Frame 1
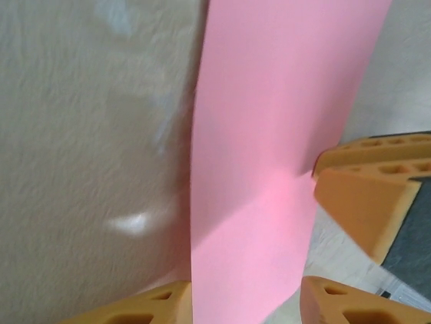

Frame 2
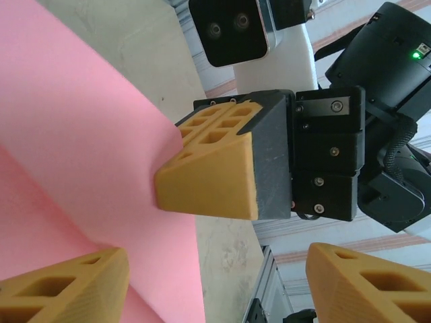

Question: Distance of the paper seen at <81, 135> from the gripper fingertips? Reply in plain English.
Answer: It's 6.1 centimetres.

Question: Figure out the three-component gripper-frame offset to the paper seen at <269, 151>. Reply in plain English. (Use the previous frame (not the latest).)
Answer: Travel 0.9 centimetres to the right, 3.1 centimetres up and 4.1 centimetres forward.

